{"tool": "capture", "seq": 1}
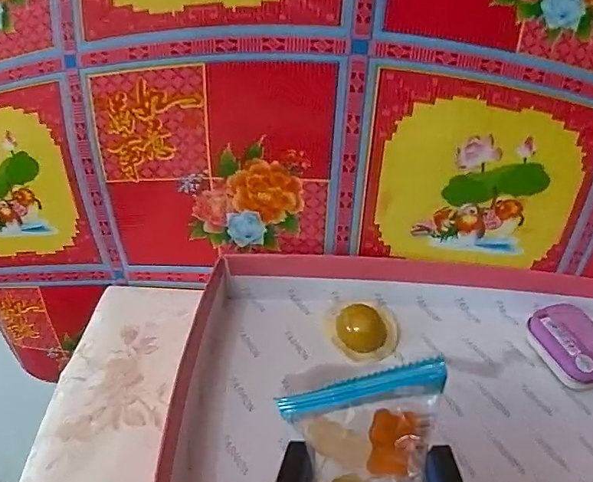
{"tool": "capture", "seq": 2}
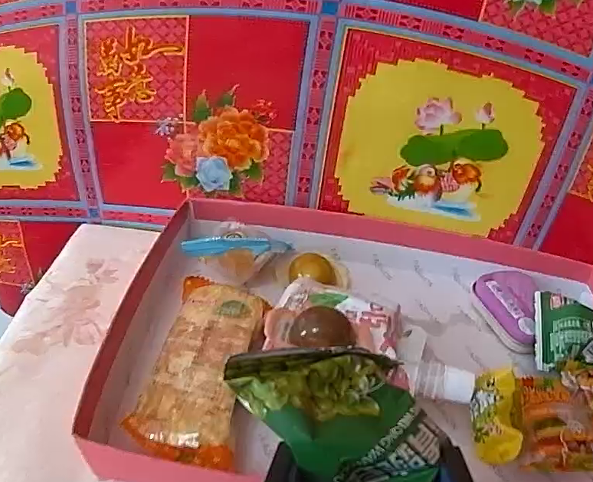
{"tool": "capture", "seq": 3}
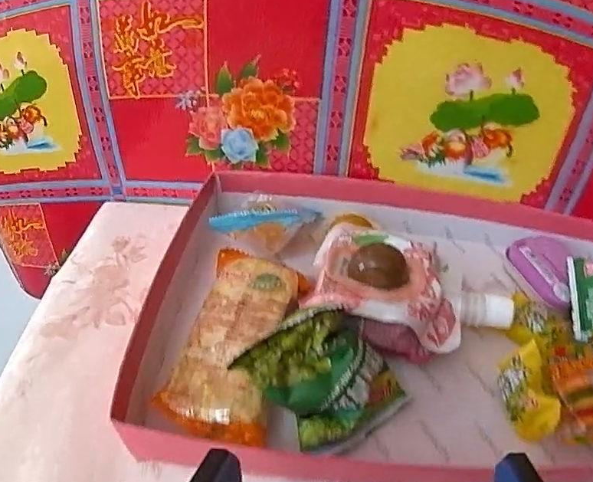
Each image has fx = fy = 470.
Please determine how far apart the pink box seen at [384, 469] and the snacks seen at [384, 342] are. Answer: About 2.5 inches.
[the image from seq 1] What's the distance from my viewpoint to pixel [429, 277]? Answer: Estimated at 10.8 inches.
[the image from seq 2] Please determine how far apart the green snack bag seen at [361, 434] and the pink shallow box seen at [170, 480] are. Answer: roughly 3.9 inches
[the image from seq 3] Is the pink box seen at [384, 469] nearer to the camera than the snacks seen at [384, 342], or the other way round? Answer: Looks like the pink box.
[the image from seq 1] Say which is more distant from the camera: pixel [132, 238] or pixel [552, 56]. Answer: Pixel [132, 238], I'd say.
